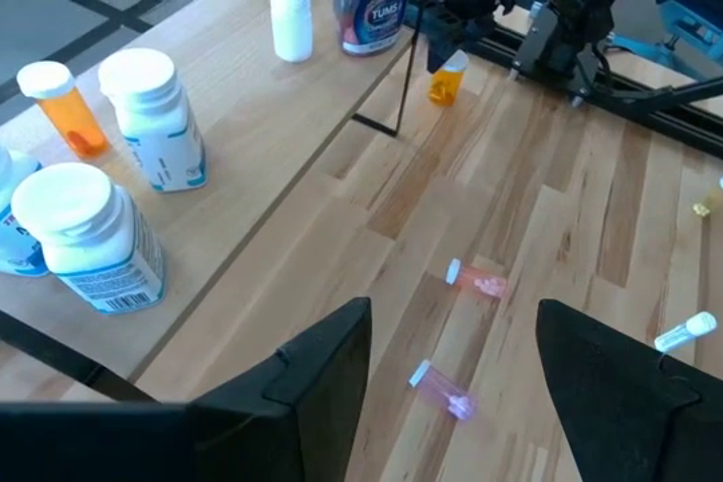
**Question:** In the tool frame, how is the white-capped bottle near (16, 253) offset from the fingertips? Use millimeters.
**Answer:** Left 237 millimeters, down 31 millimeters, forward 125 millimeters

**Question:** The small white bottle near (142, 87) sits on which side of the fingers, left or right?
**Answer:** Left

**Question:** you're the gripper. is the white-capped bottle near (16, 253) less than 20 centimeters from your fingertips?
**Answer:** No

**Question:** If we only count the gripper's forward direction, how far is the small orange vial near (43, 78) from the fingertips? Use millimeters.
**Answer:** Around 181 millimeters

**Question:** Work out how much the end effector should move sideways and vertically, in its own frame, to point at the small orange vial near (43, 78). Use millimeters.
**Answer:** Left 240 millimeters, up 61 millimeters

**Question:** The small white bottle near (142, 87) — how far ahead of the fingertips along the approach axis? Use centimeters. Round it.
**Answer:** Around 16 centimeters

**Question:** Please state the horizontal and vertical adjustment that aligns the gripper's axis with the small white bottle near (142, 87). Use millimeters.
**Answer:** Left 169 millimeters, up 56 millimeters

